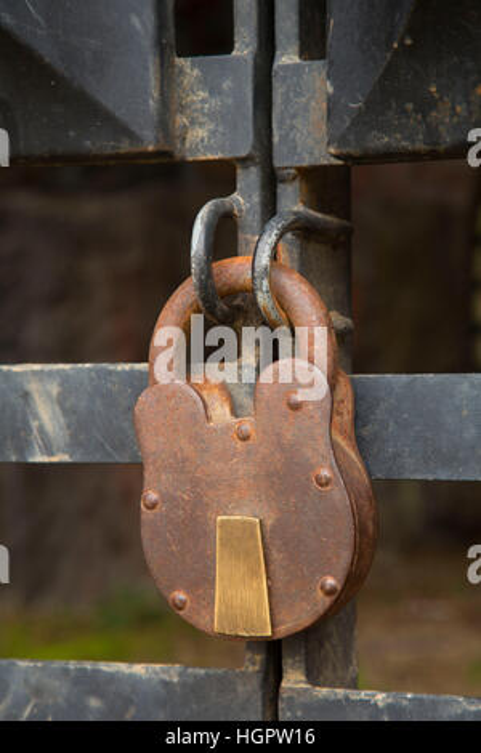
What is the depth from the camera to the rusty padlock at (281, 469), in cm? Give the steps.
Edge pixels: (213, 211), (235, 636)
Actual size across the line of sight ≈ 13.8 cm
Size in pixels = √((235 - 213)² + (636 - 211)²) = 426 px
Focal length ≈ 2430 px
Depth = focal length · actual size / size in pixels = 2430 · 13.8 / 426 = 78.7 cm
